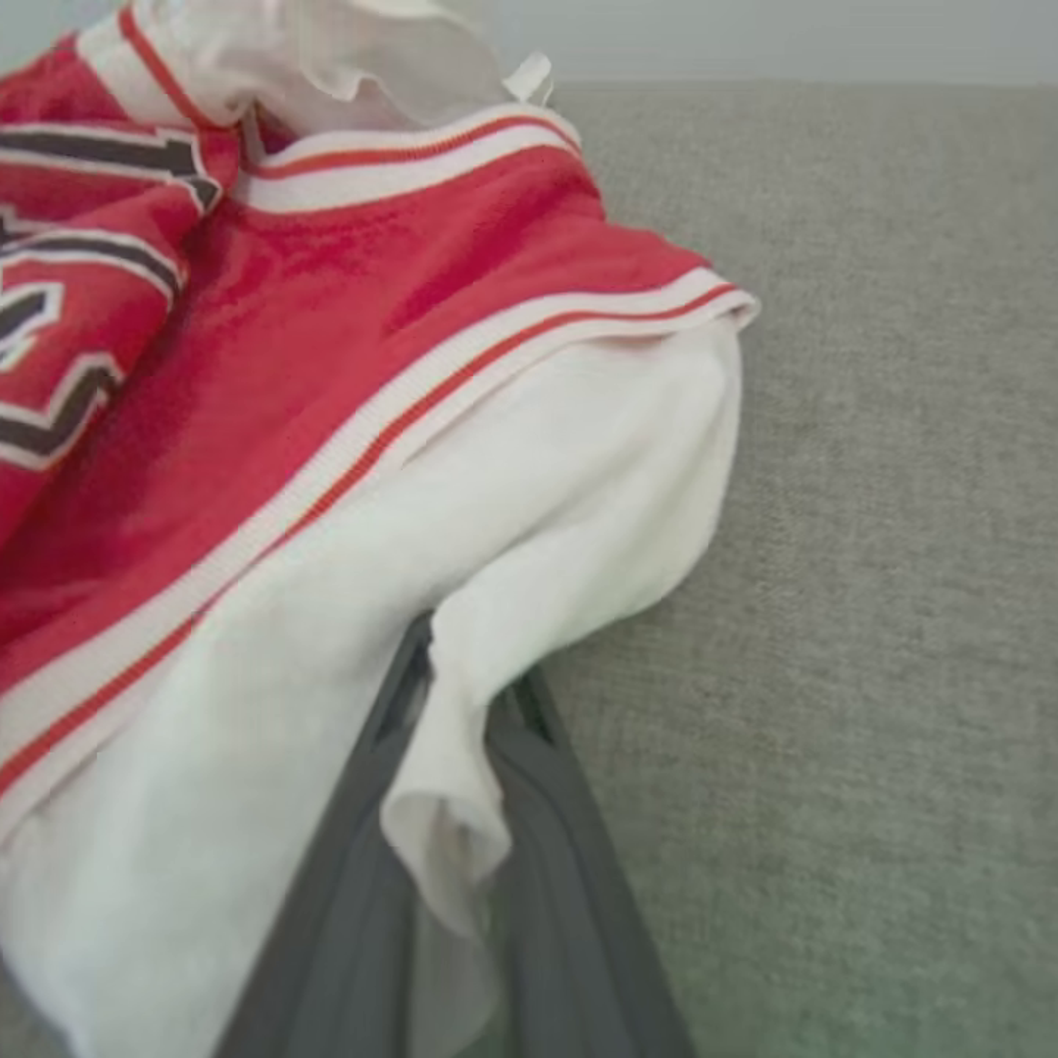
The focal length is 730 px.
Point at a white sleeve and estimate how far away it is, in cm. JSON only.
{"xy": [535, 526], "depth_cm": 10.1}
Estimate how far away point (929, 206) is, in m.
0.155
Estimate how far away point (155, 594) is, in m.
0.109
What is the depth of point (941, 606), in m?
0.103
